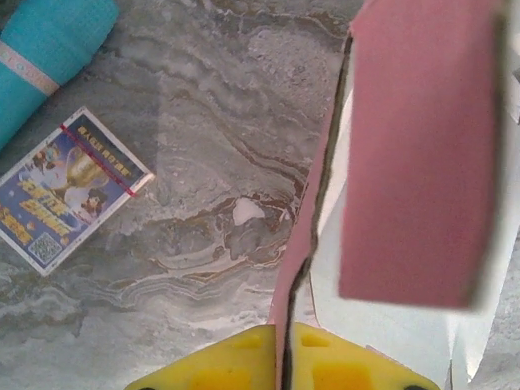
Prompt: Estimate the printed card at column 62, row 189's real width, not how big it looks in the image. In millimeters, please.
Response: 60 millimeters

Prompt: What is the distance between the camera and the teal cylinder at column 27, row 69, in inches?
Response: 8.6 inches

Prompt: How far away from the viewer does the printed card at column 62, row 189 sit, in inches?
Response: 9.2 inches

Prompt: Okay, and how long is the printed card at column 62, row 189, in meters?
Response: 0.087 meters

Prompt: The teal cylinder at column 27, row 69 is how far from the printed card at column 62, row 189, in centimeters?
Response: 7.0 centimeters

